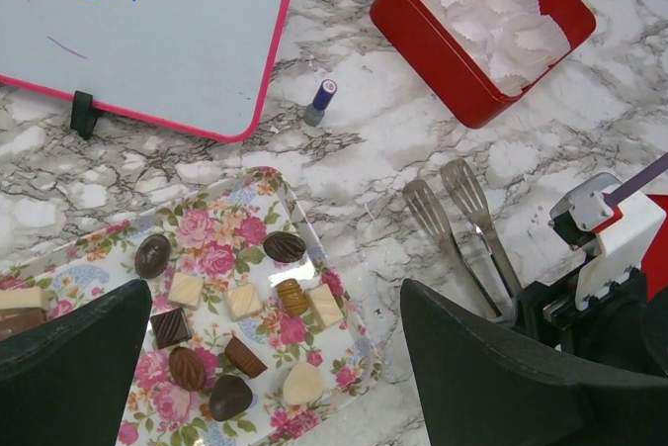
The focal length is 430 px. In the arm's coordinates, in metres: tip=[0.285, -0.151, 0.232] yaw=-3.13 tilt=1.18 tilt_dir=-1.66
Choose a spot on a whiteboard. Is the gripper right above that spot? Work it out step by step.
Whiteboard: at (118, 51)
Going straight down, the gripper lands at: (225, 332)
Gap right in the picture ≈ -0.095 m
Gap up in the picture ≈ 0.203 m
Picture right, in the arm's axes = (cos(yaw), sin(yaw)) = (cos(-3.13), sin(-3.13)) = (-1.000, -0.012)
Picture up, in the arm's axes = (-sin(yaw), cos(yaw)) = (0.012, -1.000)
Move = gap right · picture right + gap up · picture up = -0.095 · (-1.000, -0.012) + 0.203 · (0.012, -1.000) = (0.097, -0.202) m
Goal = tip + move = (0.285, -0.151) + (0.097, -0.202) = (0.382, -0.353) m
Length of the move = √(0.097² + (-0.202)²) = 0.224 m
Lined up (within 0.02 m)? 0.224 ≥ 0.02, so no
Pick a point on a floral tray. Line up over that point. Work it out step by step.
Floral tray: at (212, 234)
Going straight down, the gripper lands at: (225, 332)
Gap right in the picture ≈ -0.014 m
Gap up in the picture ≈ 0.082 m
Picture right, in the arm's axes = (cos(yaw), sin(yaw)) = (cos(-3.13), sin(-3.13)) = (-1.000, -0.012)
Picture up, in the arm's axes = (-sin(yaw), cos(yaw)) = (0.012, -1.000)
Move = gap right · picture right + gap up · picture up = -0.014 · (-1.000, -0.012) + 0.082 · (0.012, -1.000) = (0.015, -0.082) m
Goal = tip + move = (0.285, -0.151) + (0.015, -0.082) = (0.300, -0.233) m
Length of the move = √(0.015² + (-0.082)²) = 0.083 m
Lined up already (within 0.02 m)? 0.083 ≥ 0.02, so no
